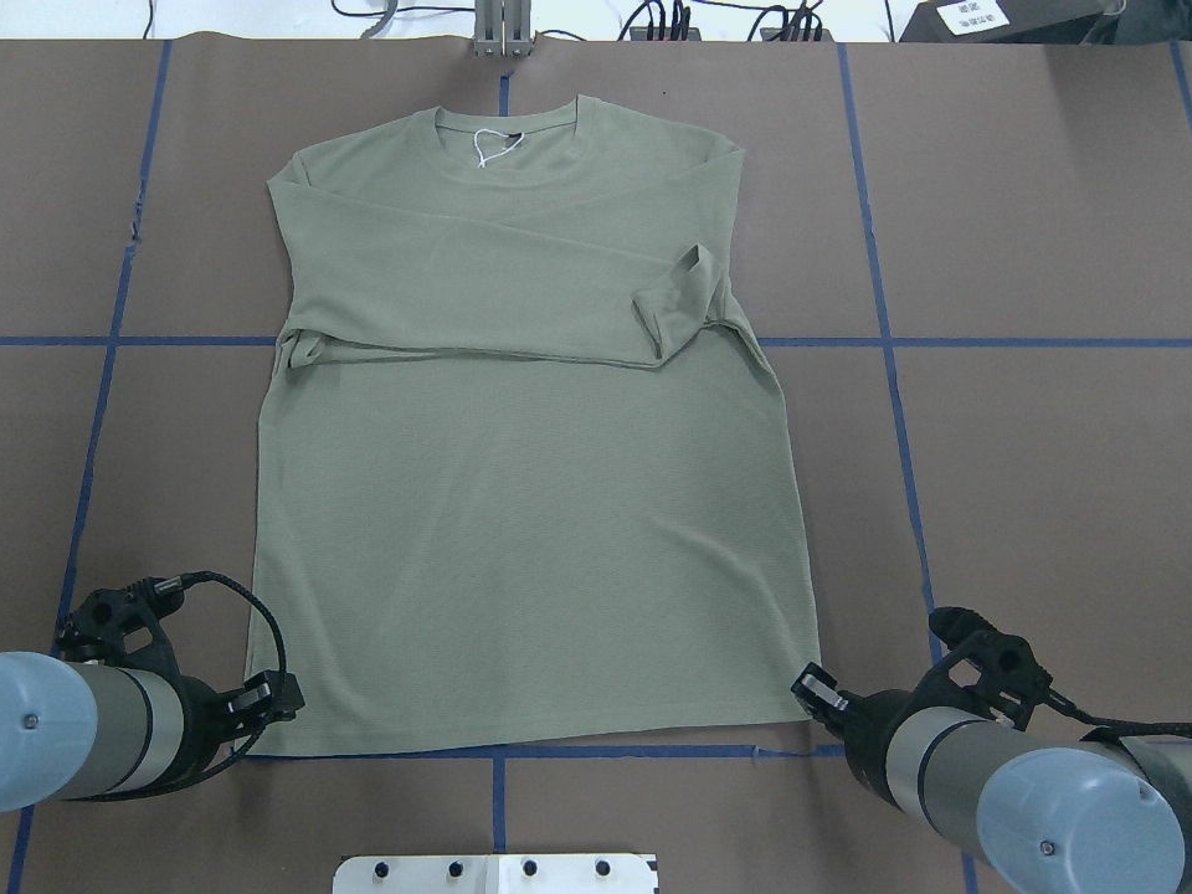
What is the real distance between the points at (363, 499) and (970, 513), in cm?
58.6
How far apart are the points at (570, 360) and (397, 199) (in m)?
0.271
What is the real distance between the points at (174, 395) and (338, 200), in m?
0.275
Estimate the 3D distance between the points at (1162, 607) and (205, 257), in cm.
101.1
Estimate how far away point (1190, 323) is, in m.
0.917
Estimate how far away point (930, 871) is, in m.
0.730
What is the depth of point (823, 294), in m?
0.929
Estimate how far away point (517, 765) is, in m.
0.755
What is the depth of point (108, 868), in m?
0.720
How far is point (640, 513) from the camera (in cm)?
83.3
